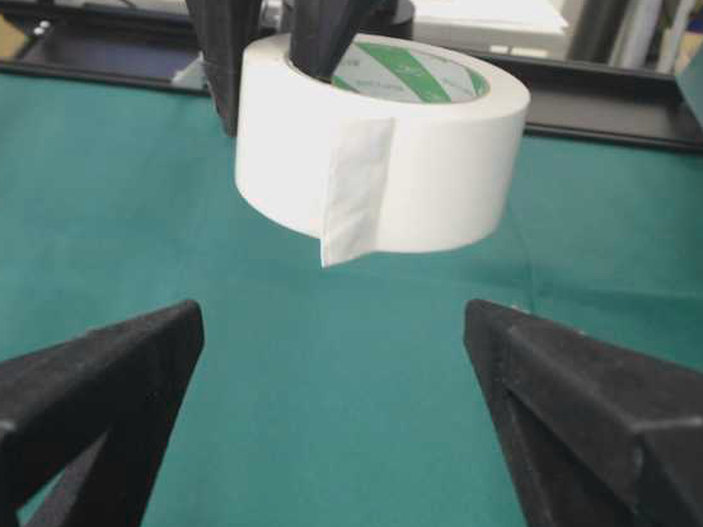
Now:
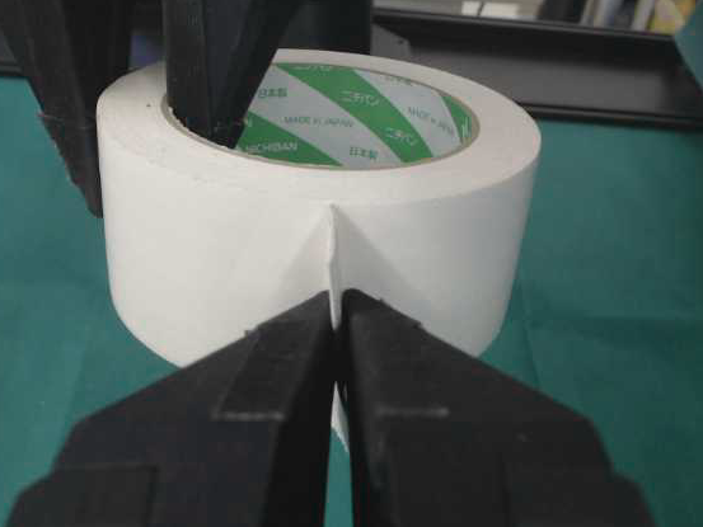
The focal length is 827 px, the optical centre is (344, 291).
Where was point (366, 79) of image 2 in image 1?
[416, 58]
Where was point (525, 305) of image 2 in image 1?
[533, 278]
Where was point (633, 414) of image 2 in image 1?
hidden
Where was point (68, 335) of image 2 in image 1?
[160, 278]
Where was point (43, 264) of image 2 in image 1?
[139, 226]
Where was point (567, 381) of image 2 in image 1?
hidden
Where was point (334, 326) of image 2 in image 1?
moved
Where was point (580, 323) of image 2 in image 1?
[578, 294]
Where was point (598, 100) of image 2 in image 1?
[606, 126]
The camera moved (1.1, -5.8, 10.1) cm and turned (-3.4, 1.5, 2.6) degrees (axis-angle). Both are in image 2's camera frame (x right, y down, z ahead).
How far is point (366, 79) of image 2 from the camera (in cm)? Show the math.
In image 1: (416, 58)
Lens distortion: small
With the camera's turn undone = (416, 58) rotated by (3.4, -1.5, -2.6) degrees = (383, 2)
Parallax in y = 2 - 79 = -77 px
Pixels from centre = 2 - 291 = -289 px
Depth = (focal length * move down - pixels from centre * move ahead) / parallax = (827 * (-5.8) - (-289) * 10.1) / (-77) = (-4796.6 - (-2918.9)) / (-77) = -1877.7 / (-77) = 24.4 cm
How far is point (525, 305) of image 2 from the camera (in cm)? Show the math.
In image 1: (533, 278)
Lens distortion: small
With the camera's turn undone = (533, 278) rotated by (3.4, -1.5, -2.6) degrees = (509, 221)
Parallax in y = 221 - 305 = -84 px
Pixels from centre = 221 - 291 = -70 px
Depth = (focal length * move down - pixels from centre * move ahead) / parallax = (827 * (-5.8) - (-70) * 10.1) / (-84) = (-4796.6 - (-707)) / (-84) = -4089.6 / (-84) = 48.7 cm
